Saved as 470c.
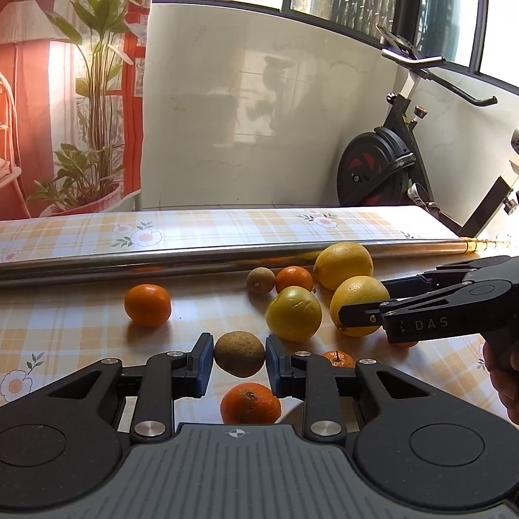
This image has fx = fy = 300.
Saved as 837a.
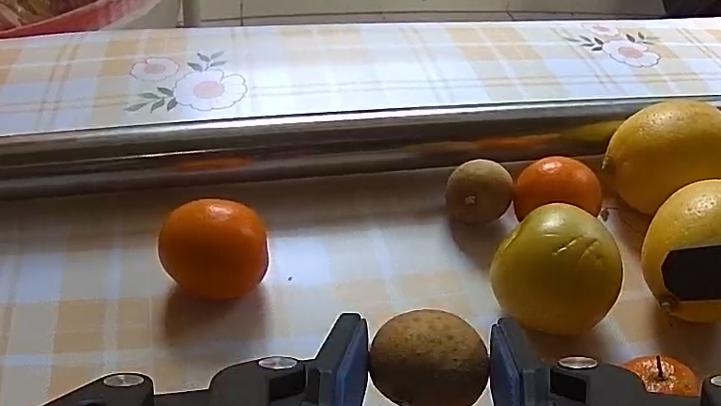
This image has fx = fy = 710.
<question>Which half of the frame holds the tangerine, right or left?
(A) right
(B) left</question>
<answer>(B) left</answer>
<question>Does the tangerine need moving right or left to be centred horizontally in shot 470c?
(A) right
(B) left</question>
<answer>(A) right</answer>
